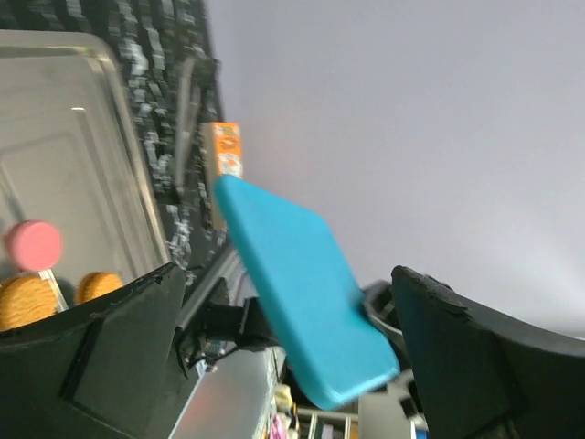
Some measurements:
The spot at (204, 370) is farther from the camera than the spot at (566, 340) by 568 mm.
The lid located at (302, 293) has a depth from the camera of 259 mm.
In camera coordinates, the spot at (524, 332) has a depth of 77 mm.
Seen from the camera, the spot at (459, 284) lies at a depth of 854 mm.
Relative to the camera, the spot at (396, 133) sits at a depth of 729 mm.
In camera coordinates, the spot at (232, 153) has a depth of 717 mm.
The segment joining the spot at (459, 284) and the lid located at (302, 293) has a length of 719 mm.
